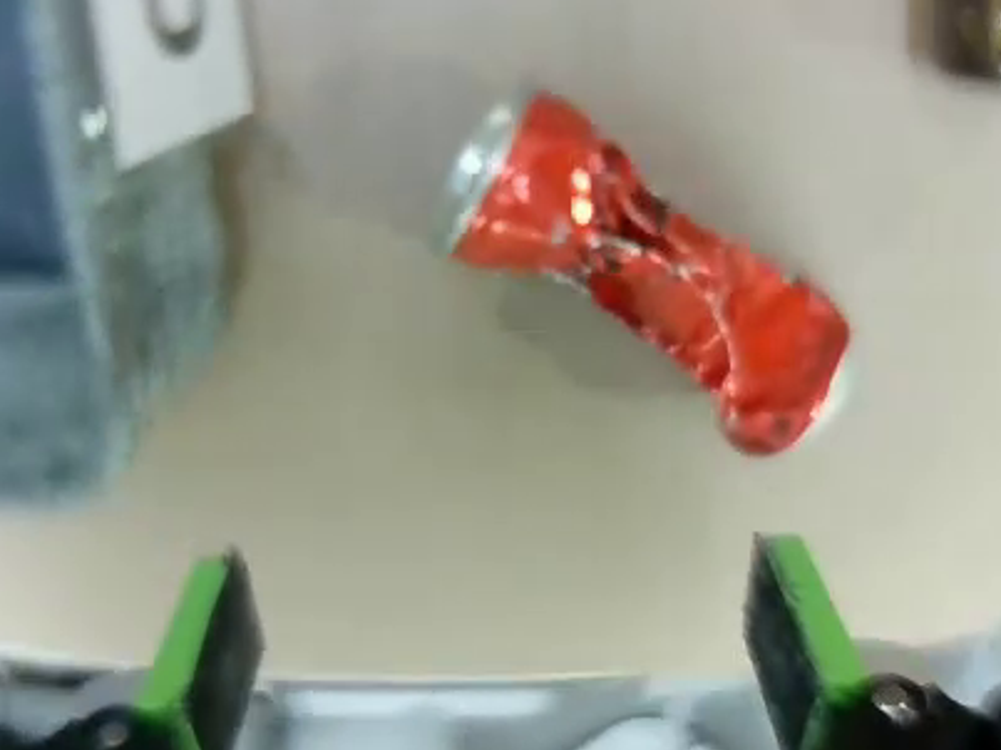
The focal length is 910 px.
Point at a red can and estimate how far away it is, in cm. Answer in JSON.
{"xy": [649, 271], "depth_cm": 22.6}
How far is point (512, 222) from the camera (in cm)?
21.5
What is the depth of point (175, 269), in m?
0.215
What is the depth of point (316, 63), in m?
0.246
